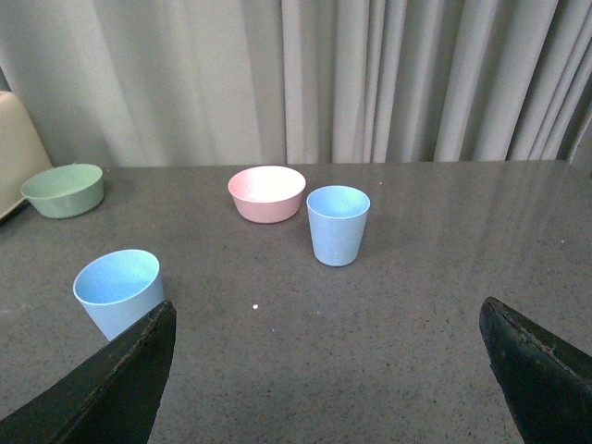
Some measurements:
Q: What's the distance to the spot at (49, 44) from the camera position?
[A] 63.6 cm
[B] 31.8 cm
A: A
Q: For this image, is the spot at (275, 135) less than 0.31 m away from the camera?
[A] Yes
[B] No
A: B
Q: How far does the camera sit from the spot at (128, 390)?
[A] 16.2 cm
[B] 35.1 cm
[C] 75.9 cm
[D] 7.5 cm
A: D
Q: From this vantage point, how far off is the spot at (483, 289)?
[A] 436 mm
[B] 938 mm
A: A
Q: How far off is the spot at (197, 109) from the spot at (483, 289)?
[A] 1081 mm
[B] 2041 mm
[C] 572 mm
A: C
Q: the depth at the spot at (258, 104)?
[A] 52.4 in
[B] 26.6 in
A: B
